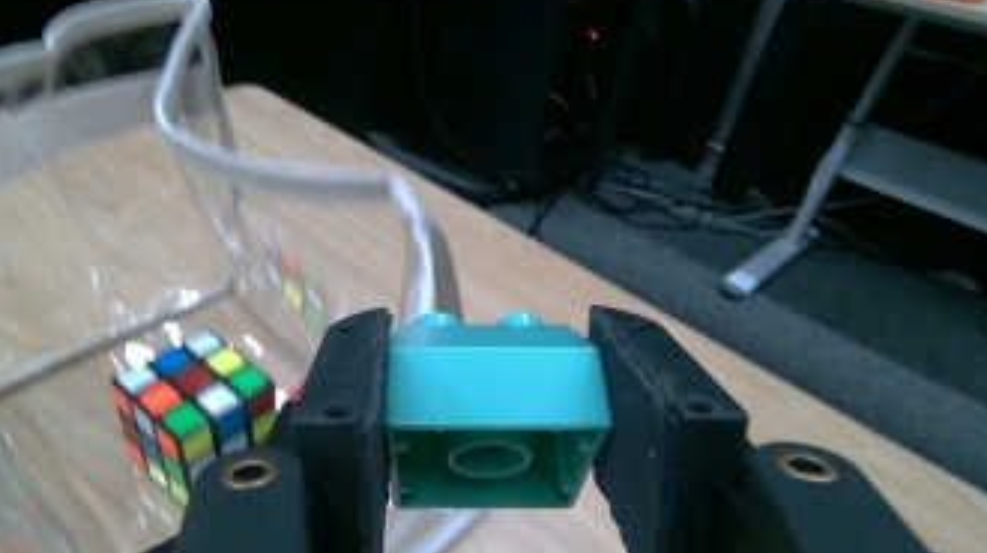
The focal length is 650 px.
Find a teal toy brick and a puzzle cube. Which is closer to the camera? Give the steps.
Teal toy brick: pixel (494, 405), depth ~ 9.0 cm
Puzzle cube: pixel (195, 396), depth ~ 30.9 cm
Compare the depths: 9.0 < 30.9
Answer: teal toy brick
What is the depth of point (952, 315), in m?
1.69
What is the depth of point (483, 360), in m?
0.09
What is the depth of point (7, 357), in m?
0.39
